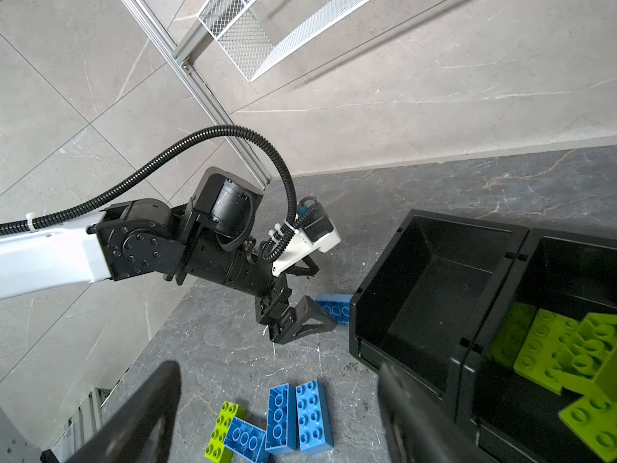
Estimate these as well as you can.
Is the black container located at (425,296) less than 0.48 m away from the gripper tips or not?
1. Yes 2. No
1

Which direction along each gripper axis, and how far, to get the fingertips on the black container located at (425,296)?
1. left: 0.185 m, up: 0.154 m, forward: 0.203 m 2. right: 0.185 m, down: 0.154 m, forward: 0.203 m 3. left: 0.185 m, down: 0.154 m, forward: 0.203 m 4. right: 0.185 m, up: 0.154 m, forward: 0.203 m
2

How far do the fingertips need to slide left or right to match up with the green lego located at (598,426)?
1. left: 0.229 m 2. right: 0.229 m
2

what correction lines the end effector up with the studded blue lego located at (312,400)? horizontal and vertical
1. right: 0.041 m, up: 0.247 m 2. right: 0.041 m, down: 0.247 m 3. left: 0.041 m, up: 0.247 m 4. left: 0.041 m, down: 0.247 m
2

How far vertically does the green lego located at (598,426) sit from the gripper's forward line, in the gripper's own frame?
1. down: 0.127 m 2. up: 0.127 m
1

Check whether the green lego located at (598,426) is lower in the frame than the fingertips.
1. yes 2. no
1

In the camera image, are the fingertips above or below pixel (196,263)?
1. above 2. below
2

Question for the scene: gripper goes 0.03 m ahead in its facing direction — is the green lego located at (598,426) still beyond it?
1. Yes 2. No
1

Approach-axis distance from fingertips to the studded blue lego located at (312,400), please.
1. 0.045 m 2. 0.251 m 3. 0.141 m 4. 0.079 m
3

